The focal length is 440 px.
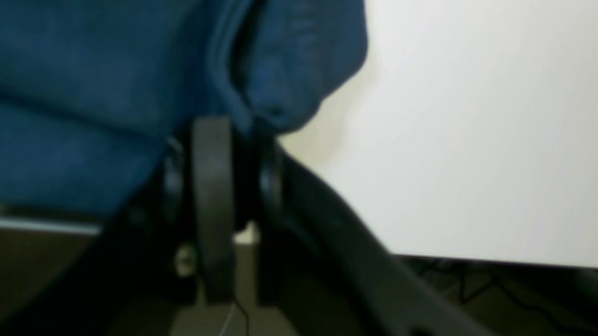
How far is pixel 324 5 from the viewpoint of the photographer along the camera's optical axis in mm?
125

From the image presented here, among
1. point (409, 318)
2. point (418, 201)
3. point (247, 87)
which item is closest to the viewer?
point (409, 318)

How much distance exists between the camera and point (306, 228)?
3.20 inches

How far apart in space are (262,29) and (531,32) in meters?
0.096

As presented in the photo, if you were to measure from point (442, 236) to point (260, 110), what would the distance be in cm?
8.7

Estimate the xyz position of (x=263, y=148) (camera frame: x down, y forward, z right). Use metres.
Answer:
(-0.004, 0.101, -0.009)

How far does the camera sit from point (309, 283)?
81mm

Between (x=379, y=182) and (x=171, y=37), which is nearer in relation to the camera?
(x=171, y=37)

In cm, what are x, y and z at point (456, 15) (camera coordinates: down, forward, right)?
(-4.8, 15.0, 4.9)

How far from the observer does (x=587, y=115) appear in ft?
0.582

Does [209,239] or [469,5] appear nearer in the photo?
[209,239]

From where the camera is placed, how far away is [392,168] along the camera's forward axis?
154 millimetres

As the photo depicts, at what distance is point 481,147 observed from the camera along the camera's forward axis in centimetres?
16.5

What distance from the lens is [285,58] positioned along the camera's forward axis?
0.123m

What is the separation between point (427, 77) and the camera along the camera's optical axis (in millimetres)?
151

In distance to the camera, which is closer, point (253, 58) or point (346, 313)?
point (346, 313)

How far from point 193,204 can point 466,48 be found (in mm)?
108

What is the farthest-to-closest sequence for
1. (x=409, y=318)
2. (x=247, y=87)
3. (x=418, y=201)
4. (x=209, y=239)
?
(x=418, y=201) > (x=247, y=87) > (x=209, y=239) > (x=409, y=318)

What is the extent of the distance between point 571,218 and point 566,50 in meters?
0.065

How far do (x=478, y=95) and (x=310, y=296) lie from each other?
0.109m

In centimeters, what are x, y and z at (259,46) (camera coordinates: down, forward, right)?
(-3.3, 12.2, -1.1)

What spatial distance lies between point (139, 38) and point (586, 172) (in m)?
0.170

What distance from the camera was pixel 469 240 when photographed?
17.1 cm
